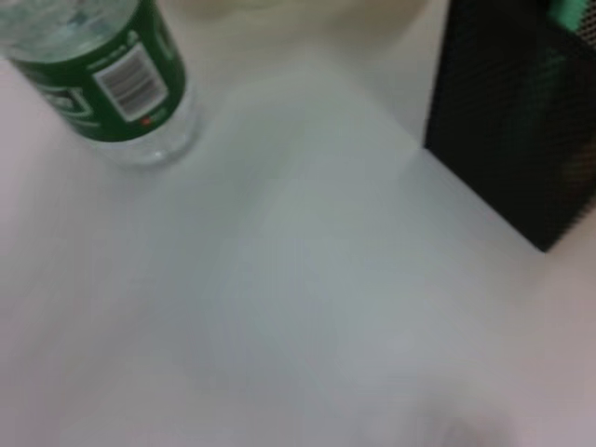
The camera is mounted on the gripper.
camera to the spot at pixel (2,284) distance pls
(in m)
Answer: 0.247 meters
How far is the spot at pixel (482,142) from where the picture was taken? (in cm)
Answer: 21.2 centimeters
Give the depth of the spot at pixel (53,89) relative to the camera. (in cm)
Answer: 20.3 centimeters
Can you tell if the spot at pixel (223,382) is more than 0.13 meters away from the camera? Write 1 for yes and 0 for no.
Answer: 1
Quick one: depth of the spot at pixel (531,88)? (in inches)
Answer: 6.7 inches
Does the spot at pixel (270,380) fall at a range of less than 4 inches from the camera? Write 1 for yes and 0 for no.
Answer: 0
